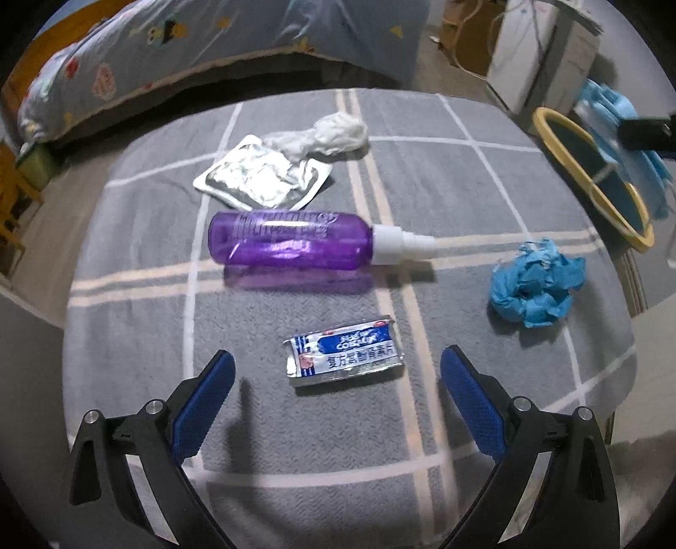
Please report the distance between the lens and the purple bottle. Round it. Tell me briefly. 13 cm.
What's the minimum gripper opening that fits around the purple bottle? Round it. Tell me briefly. About 3 cm, judging by the image.
